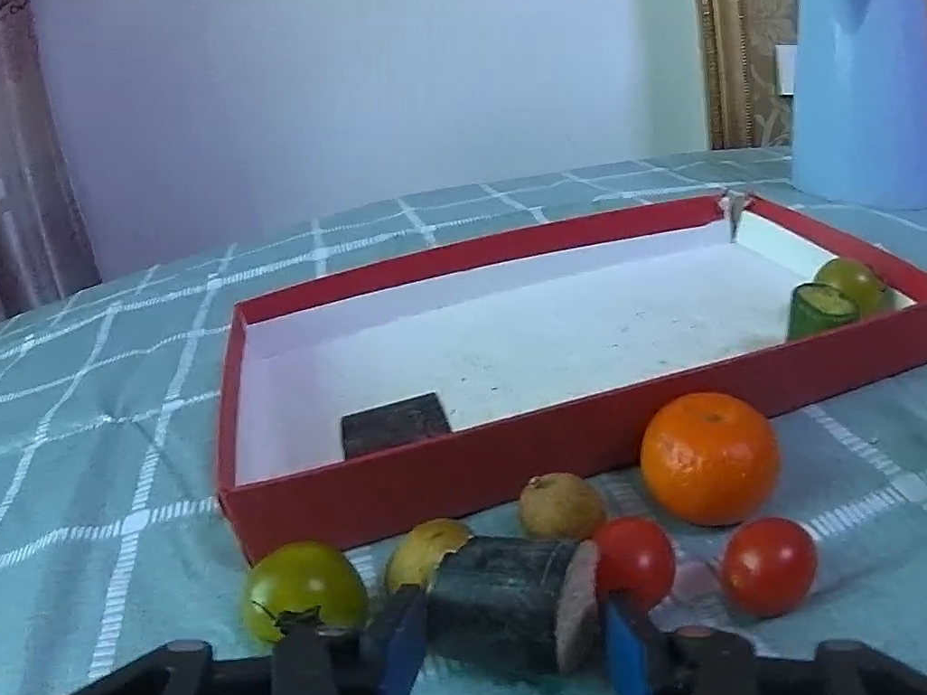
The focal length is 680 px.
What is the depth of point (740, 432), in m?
0.189
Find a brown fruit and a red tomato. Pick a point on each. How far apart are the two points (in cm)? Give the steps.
Brown fruit: at (559, 504), depth ~ 18.4 cm
Red tomato: at (770, 561), depth ~ 15.7 cm
Difference in the image plane ~ 5.3 cm
Depth difference = 18.4 - 15.7 = 2.7 cm
Total distance = sqrt(difference in the image plane**2 + depth difference**2) = sqrt(5.3**2 + 2.7**2) = 5.9 cm
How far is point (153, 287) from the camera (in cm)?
52.6
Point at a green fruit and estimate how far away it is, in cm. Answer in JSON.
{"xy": [303, 577], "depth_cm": 15.9}
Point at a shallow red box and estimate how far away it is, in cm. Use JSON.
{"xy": [554, 337], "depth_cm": 31.7}
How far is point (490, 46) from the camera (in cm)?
99.5
